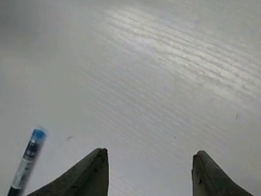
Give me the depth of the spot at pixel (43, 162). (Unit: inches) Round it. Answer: From the lens, the spot at pixel (43, 162) is about 14in away.
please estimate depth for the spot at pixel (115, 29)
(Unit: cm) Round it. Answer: The spot at pixel (115, 29) sits 33cm from the camera.
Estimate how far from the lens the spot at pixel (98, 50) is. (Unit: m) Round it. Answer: The distance from the camera to the spot at pixel (98, 50) is 0.34m.
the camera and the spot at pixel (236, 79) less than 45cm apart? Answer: yes
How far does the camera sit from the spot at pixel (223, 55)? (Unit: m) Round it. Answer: Along the camera's viewing axis, the spot at pixel (223, 55) is 0.29m out.
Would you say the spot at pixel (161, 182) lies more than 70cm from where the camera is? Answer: no
